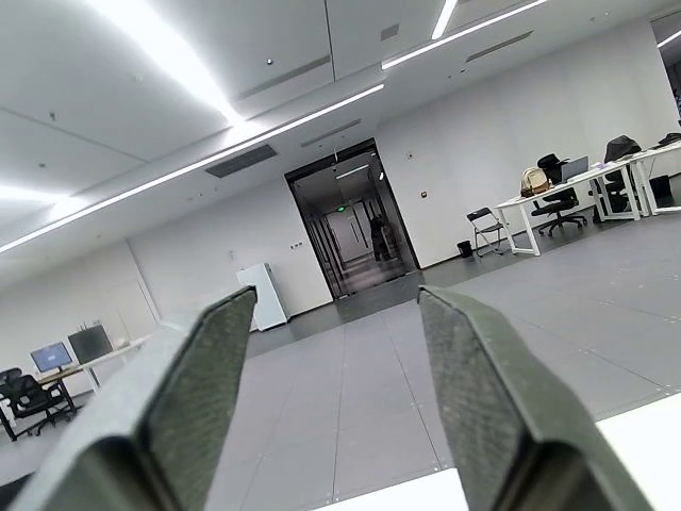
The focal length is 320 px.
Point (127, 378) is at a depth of 6 centimetres.
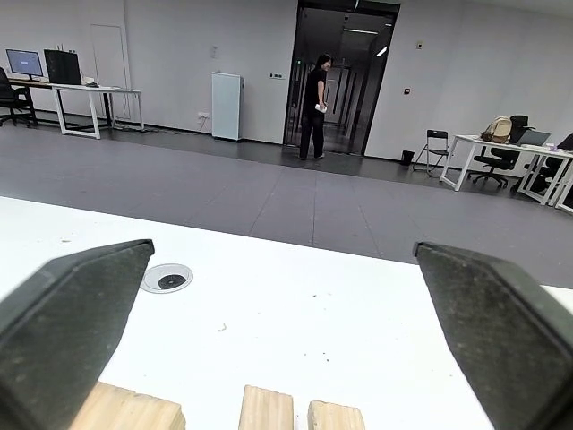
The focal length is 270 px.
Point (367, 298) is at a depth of 34 centimetres.
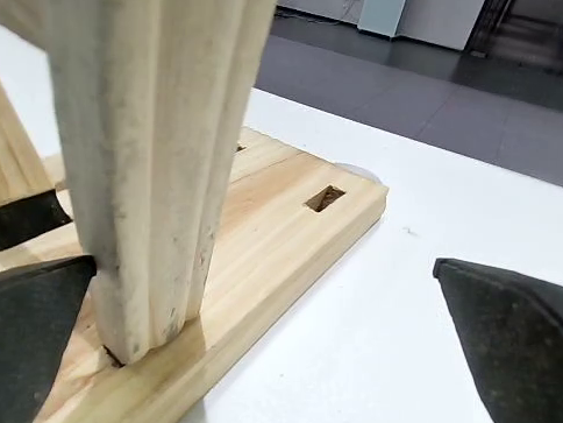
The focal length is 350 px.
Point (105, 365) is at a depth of 12 centimetres.
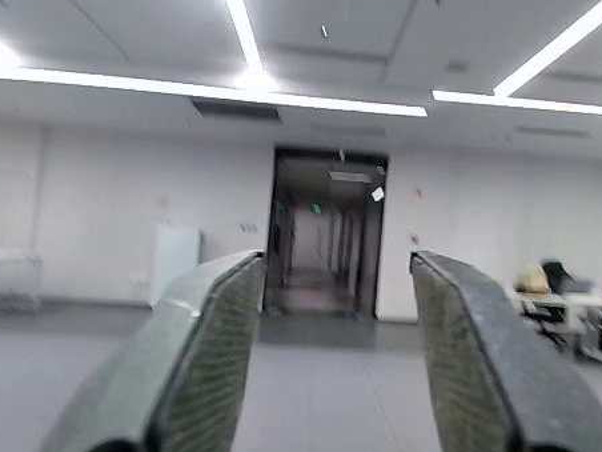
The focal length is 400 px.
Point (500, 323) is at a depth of 6 centimetres.
